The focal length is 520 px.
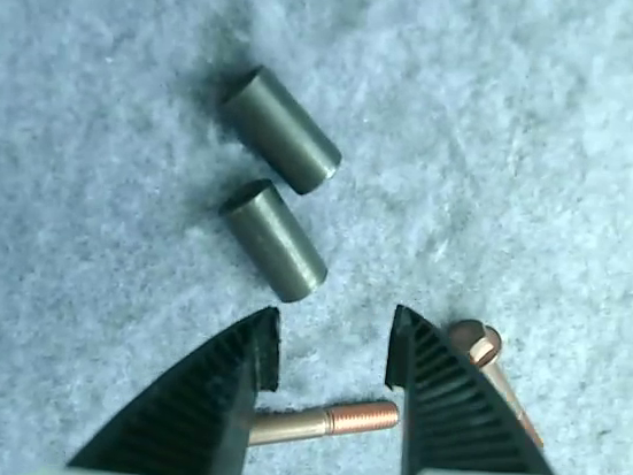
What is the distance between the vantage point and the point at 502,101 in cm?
17.3

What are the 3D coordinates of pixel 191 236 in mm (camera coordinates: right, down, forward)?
(-37, 0, 155)

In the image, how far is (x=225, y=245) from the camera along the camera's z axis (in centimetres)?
15.9

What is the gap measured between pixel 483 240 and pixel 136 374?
0.12 meters

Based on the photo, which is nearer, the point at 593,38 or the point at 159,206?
the point at 159,206

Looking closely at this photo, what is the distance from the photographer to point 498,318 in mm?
198

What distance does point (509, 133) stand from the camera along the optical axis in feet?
0.58

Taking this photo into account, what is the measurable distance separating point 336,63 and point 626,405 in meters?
0.20

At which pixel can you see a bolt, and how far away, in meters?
(322, 420), 0.179 meters

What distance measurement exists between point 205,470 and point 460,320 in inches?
5.23

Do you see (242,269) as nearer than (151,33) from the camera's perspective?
No

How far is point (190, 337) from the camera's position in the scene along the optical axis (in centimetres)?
16.3

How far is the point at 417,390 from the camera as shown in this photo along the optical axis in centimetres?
9.9

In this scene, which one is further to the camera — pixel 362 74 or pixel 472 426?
pixel 362 74

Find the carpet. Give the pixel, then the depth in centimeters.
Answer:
(76, 89), 13.5 centimeters

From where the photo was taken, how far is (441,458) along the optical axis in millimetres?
82

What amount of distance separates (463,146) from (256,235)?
0.255 ft

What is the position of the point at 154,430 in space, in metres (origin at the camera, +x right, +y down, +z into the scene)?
(-0.027, 0.032, 0.087)

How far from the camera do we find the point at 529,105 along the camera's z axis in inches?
6.95
